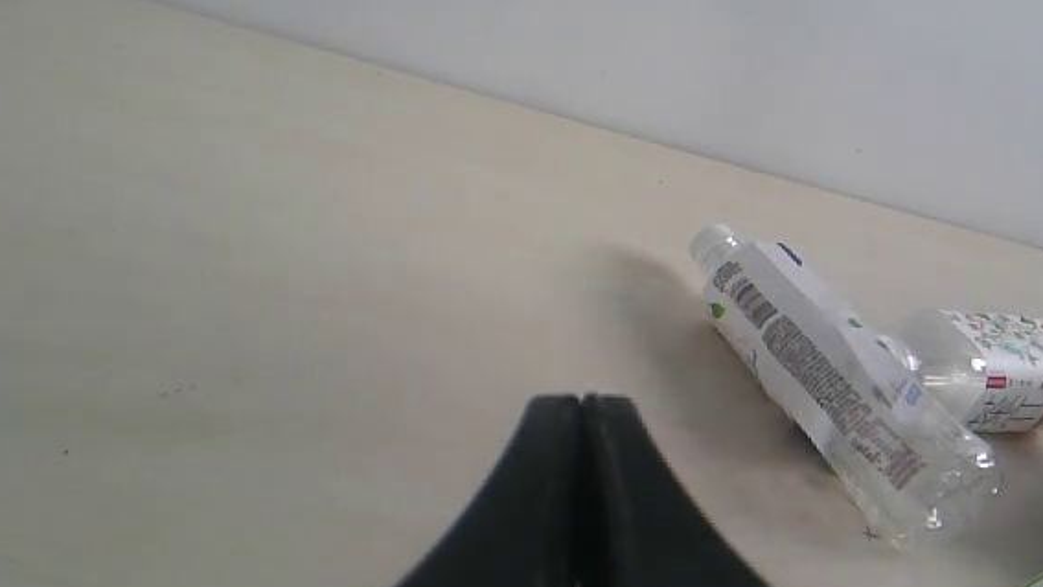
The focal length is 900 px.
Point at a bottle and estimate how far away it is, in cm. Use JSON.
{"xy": [920, 473], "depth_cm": 40.6}
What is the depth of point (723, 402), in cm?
48.3
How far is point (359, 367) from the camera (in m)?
0.40
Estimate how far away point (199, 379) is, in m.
0.36
